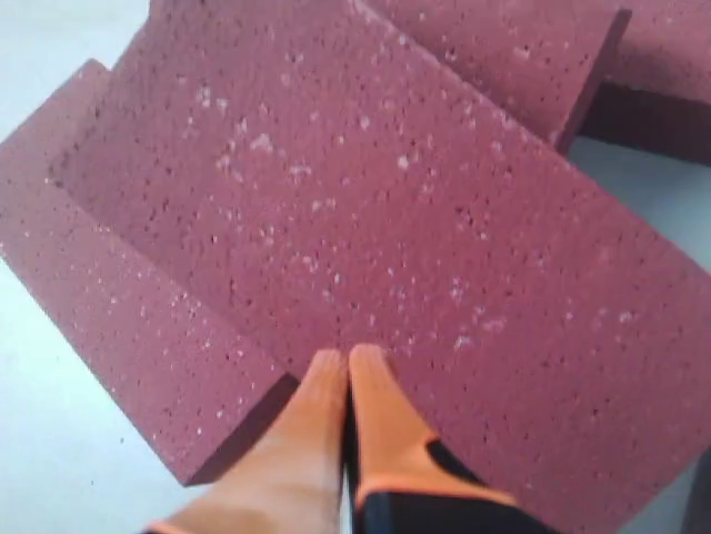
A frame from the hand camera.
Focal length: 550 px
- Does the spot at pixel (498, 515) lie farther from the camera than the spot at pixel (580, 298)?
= no
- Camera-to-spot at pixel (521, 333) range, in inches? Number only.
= 6.7
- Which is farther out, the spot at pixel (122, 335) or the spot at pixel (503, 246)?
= spot at pixel (122, 335)
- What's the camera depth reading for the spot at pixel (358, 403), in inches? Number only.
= 3.7
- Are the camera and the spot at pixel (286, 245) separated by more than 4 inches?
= yes
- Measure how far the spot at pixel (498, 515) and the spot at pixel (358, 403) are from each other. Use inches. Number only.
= 1.4
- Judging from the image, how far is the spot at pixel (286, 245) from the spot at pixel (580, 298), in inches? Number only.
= 3.7
